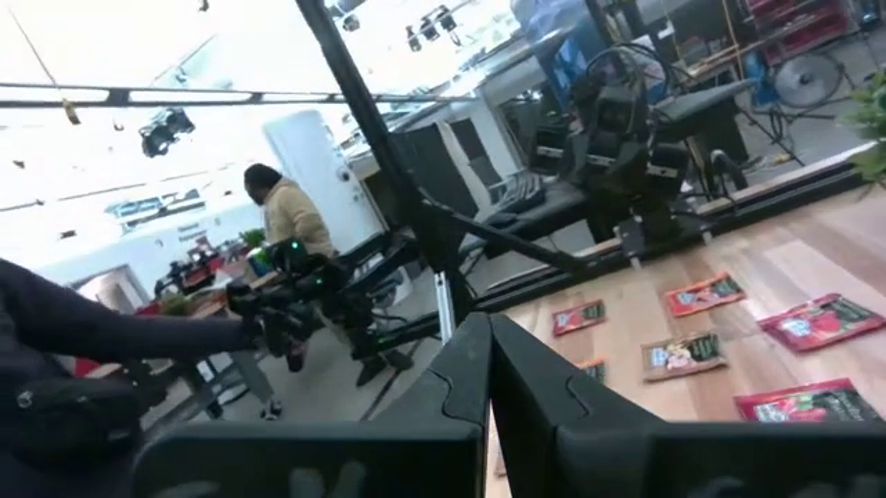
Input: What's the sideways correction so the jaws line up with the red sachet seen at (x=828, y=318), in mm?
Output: Approximately 328mm right.
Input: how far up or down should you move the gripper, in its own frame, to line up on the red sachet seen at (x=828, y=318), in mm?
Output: It's 138mm down.
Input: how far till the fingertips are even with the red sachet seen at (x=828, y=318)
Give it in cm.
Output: Around 25.2cm forward.
